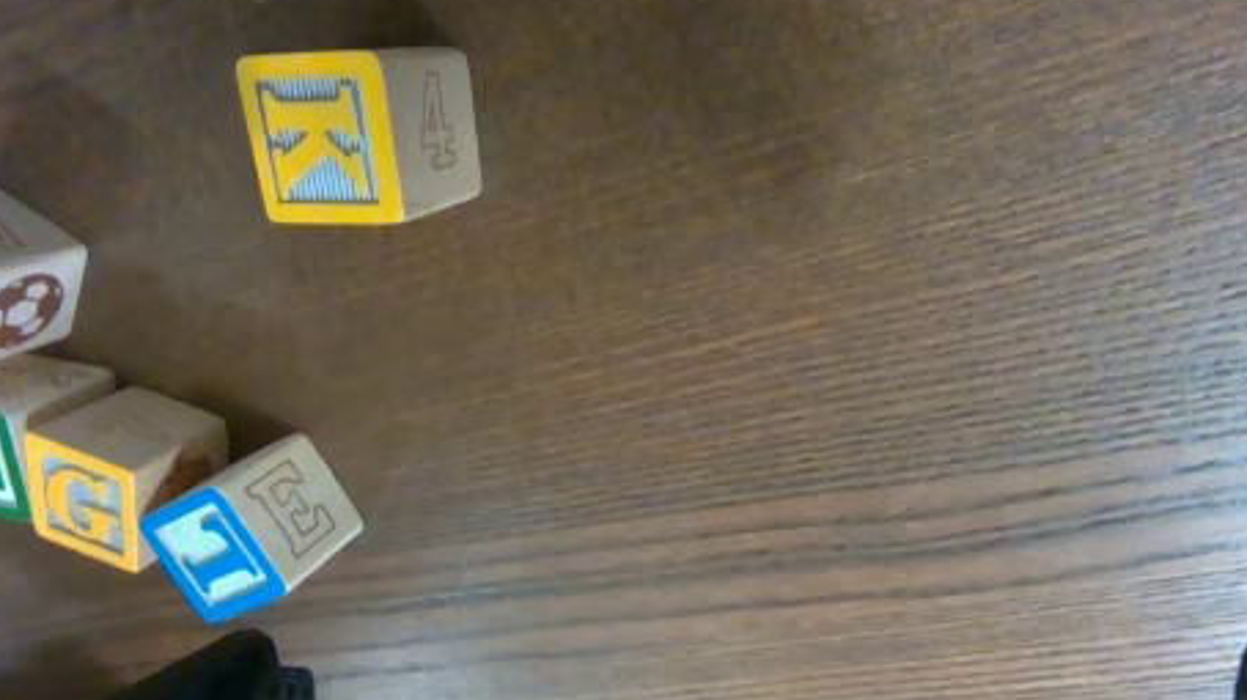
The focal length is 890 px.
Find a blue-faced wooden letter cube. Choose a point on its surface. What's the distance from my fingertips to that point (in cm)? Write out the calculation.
Where the fingertips would meet: at (720, 689), depth ≈ 9.5 cm
Blue-faced wooden letter cube: at (256, 528), depth ≈ 20.1 cm
Forward = object depth − fingertip depth = 20.1 − 9.5 = 10.6 cm
Right of the fingertips ≈ -10.6 cm
Down from the fingertips ≈ 0.3 cm
Distance = √(forward² + right² + down²) = √(10.6² + (-10.6)² + 0.3²) = 15.0 cm
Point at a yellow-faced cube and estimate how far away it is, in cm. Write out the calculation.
Pixel: (361, 116)
Edge pixels: (250, 141), (472, 134)
Size in the image = √((472 − 250)² + (141 − 134)²) = 222 px
Physical size ≈ 4.0 cm
Depth = focal length × physical size ÷ size in the image = 890 × 4.0 ÷ 222 = 16.0 cm
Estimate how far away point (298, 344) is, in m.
0.214
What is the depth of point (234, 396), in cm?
22.4
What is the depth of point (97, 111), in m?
0.204
